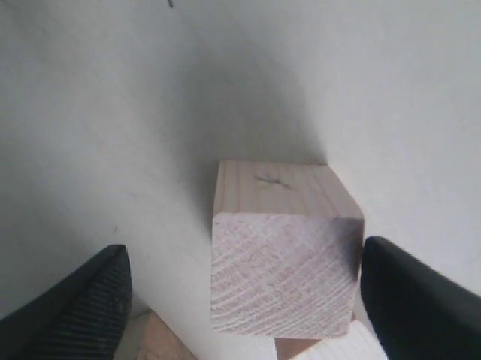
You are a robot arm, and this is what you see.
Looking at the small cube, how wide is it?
49 mm

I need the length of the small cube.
69 mm

